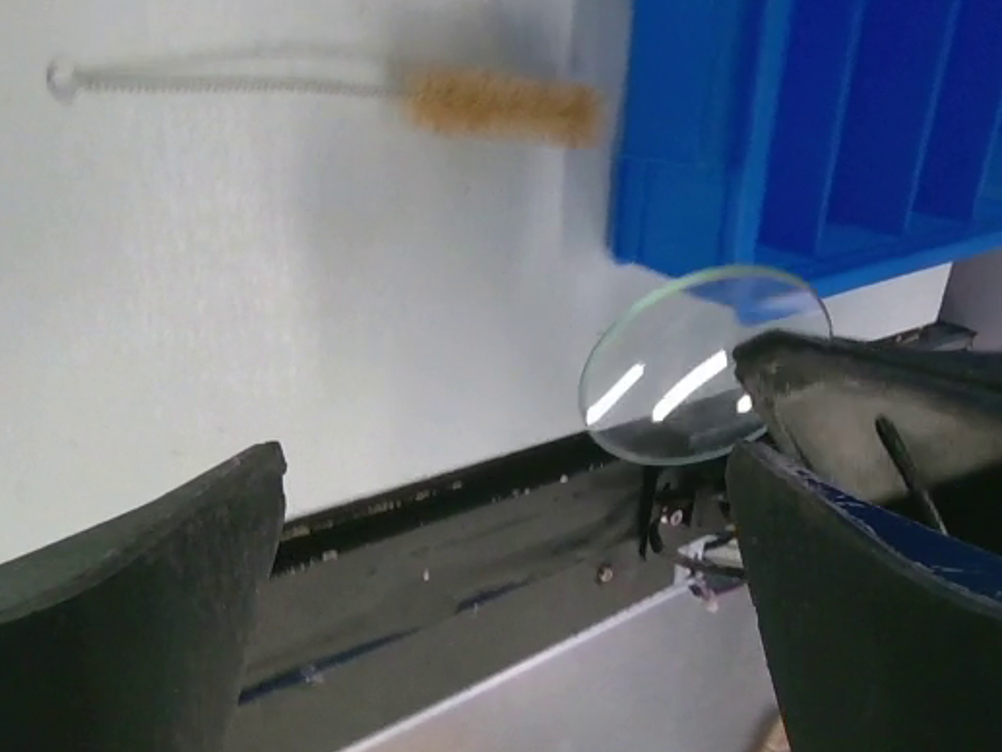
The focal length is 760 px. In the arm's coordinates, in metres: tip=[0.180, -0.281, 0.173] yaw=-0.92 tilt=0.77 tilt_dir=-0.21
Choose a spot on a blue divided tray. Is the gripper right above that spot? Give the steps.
Blue divided tray: pixel (867, 80)
Going straight down, the gripper lands at: (236, 272)
Offset right in the picture ≈ 0.346 m
Offset up in the picture ≈ 0.055 m
Picture right, in the arm's axes = (cos(yaw), sin(yaw)) = (cos(-0.92), sin(-0.92)) = (0.606, -0.796)
Picture up, in the arm's axes = (-sin(yaw), cos(yaw)) = (0.796, 0.606)
Move = offset right · picture right + offset up · picture up = 0.346 · (0.606, -0.796) + 0.055 · (0.796, 0.606) = (0.253, -0.242) m
Target = tip + move = (0.180, -0.281) + (0.253, -0.242) = (0.433, -0.523) m
Distance to move = √(0.253² + (-0.242)²) = 0.350 m
Lined up (within 0.02 m)? 0.350 ≥ 0.02, so no
